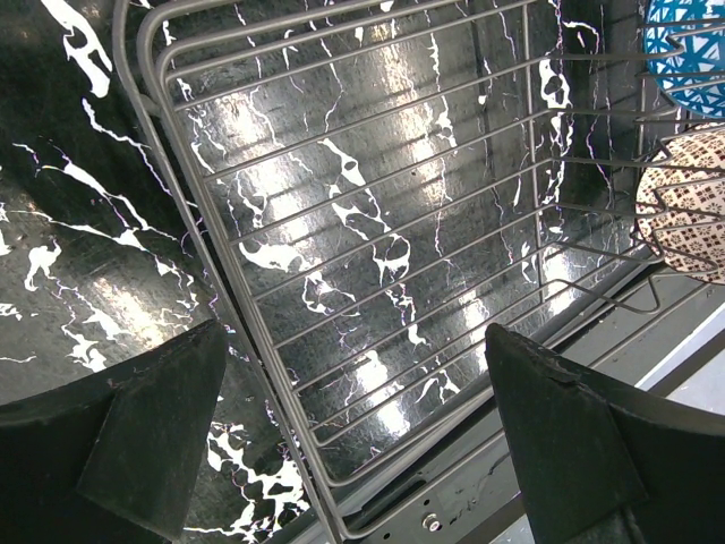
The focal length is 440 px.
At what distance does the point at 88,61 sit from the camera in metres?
0.174

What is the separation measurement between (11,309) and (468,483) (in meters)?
0.353

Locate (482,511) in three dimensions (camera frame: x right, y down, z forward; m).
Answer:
(0.109, 0.218, 0.406)

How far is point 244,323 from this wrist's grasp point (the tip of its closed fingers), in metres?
0.112

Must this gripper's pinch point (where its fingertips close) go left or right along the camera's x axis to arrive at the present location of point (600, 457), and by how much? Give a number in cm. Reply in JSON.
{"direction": "right", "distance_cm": 4.6}

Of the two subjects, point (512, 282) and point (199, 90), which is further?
point (512, 282)

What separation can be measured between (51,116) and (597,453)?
0.706ft

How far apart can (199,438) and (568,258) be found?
1.053 feet

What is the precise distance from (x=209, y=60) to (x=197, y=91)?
0.014 meters

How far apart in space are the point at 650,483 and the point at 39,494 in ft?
0.299

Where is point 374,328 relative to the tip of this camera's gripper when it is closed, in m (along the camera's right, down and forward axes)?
(0.008, 0.014, 0.135)

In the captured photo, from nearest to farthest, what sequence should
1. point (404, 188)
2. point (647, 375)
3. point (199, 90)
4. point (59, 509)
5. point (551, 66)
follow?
point (59, 509)
point (199, 90)
point (404, 188)
point (551, 66)
point (647, 375)

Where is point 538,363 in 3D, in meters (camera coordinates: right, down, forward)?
(0.044, 0.022, 0.110)

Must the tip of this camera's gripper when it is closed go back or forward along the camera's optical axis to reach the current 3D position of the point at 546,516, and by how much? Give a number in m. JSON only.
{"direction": "back", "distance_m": 0.045}

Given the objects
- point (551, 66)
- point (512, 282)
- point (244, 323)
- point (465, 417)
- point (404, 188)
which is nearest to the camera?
point (244, 323)

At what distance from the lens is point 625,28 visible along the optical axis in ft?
1.015

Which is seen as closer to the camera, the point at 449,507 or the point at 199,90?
the point at 199,90

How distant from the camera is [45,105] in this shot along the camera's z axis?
17.2 cm

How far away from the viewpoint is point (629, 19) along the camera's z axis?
309mm

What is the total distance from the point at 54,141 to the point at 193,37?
7.1 cm

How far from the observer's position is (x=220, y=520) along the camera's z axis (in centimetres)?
27.4

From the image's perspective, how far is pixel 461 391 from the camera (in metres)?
0.346

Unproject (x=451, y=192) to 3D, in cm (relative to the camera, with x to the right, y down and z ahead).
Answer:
(5.5, -5.3, 28.0)

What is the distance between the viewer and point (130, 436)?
86 mm

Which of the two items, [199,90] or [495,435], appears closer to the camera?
[199,90]

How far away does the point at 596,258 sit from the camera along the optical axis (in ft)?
1.236

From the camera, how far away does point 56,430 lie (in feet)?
0.211
